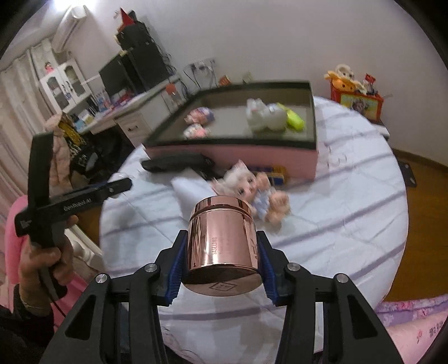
What's the z-distance of the rose-gold cylinder from the camera?
Answer: around 8.4cm
How wide is the rose-gold cylinder, for grasping purposes?
Answer: around 3.9cm
